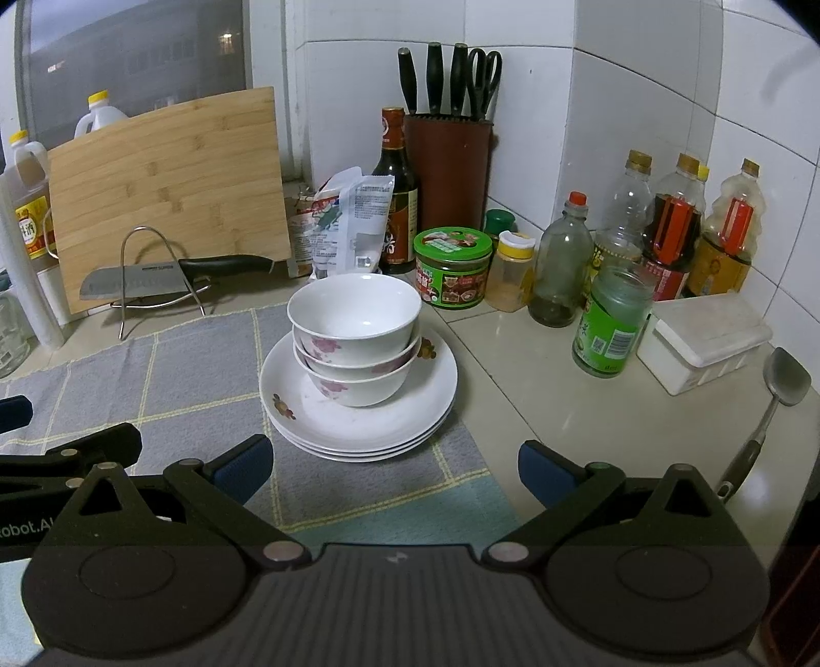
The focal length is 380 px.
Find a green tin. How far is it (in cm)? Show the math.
Location: (450, 267)
Edge pixels: (415, 268), (488, 268)
Size in the image = 488 - 415 = 73 px
Physical size ≈ 9.2 cm
Depth = focal length · physical size / size in the image = 380 · 9.2 / 73 = 47.9 cm
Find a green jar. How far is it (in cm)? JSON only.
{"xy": [612, 322], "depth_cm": 35.1}
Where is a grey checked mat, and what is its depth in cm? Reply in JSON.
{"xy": [194, 369], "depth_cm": 40.1}
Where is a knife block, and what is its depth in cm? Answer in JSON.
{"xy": [449, 169], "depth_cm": 48.6}
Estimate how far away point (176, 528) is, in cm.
5.6
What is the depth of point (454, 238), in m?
0.481
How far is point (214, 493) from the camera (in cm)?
7.4
